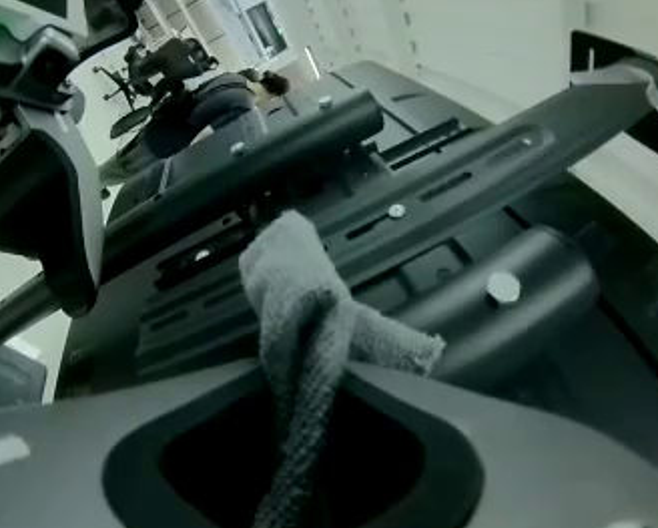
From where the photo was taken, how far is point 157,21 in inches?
132.20

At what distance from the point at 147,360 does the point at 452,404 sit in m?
0.223

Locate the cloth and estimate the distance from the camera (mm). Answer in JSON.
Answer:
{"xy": [301, 336], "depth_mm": 95}

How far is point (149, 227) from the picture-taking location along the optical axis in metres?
0.259

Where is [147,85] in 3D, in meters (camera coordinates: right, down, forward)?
(-1.876, -1.784, 2.439)

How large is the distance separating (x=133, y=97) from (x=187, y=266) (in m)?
3.621

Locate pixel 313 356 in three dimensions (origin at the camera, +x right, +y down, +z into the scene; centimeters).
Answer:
(-0.4, 2.8, 9.1)

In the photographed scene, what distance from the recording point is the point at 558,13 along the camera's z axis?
0.868m

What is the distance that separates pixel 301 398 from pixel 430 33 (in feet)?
9.370

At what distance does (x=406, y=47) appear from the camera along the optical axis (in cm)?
238.3

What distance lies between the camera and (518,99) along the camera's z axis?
5.416ft

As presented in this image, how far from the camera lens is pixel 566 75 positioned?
1.100m

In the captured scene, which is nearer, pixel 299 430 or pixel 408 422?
pixel 408 422

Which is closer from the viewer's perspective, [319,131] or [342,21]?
[319,131]

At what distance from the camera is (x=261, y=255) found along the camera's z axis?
0.110m

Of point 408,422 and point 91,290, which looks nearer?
point 408,422

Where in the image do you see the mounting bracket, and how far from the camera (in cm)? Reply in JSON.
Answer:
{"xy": [464, 183], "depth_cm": 20.5}

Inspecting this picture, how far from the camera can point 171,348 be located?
0.695 feet

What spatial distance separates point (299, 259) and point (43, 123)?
0.514 feet
